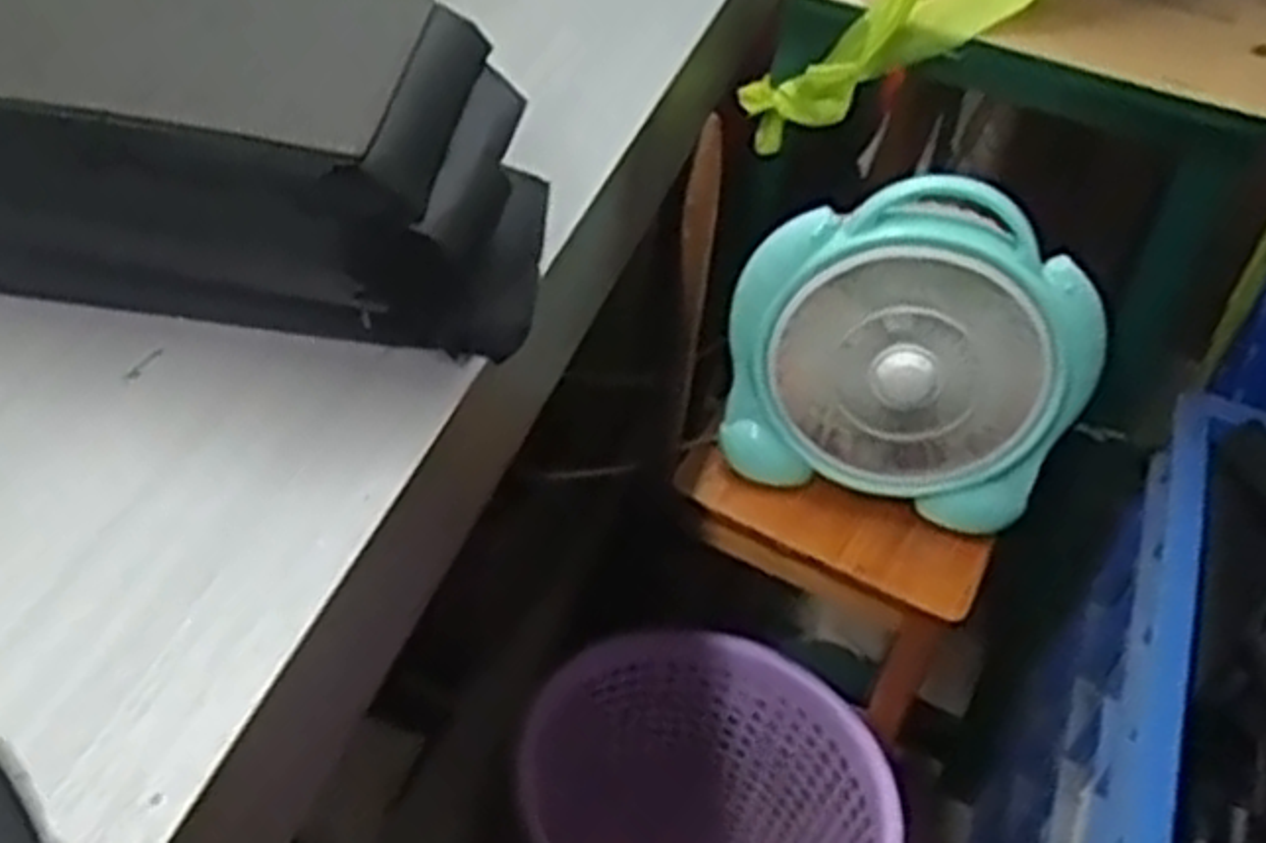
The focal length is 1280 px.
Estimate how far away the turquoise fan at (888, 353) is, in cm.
89.1
